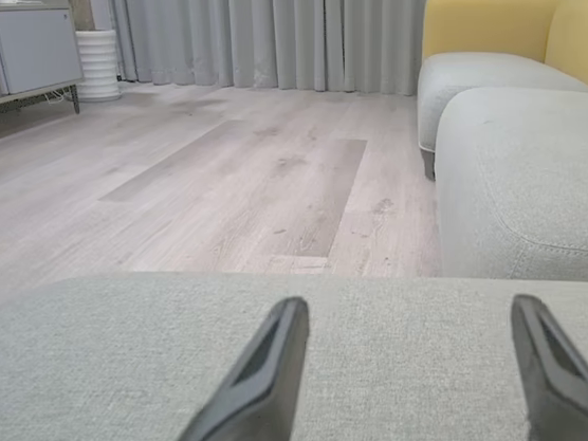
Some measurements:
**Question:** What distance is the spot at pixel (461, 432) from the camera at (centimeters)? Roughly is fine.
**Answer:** 22cm

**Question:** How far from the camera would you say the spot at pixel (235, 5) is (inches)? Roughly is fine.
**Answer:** 140in

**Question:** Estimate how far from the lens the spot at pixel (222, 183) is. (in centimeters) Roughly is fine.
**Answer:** 178cm

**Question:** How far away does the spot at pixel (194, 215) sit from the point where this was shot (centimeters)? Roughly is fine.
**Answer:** 153cm

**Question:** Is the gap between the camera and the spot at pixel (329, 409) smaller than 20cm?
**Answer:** No

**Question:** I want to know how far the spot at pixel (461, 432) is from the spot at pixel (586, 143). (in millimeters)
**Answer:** 715mm

